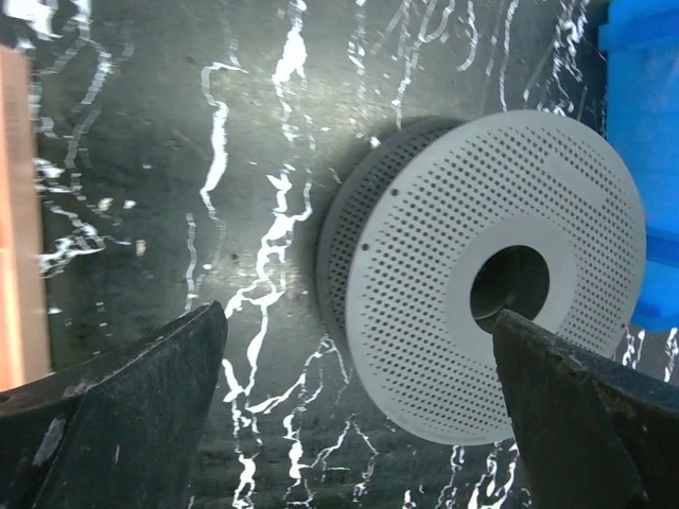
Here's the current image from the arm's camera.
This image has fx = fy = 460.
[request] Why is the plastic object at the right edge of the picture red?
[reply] It isn't red; the plastic object at the right edge is blue.
[request] Tell me the distance between the camera and the spot at pixel (642, 30).
[reply] 10.7 inches
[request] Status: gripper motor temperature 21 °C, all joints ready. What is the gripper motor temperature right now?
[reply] The gripper motor temperature is 21 °C.
[request] Along the viewing direction, how far away is the spool at (494, 276)?
[reply] 12.4 inches
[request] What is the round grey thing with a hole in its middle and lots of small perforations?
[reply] An empty grey spool
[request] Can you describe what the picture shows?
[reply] A perforated grey spool lies on a black surface with white marble-like veins, with a blue plastic object on the right, an orange-brown object on the left, and two dark gripper fingers at the bottom.
[request] Guess how far the spot at pixel (398, 50) is from the lens.
[reply] 10.7 inches
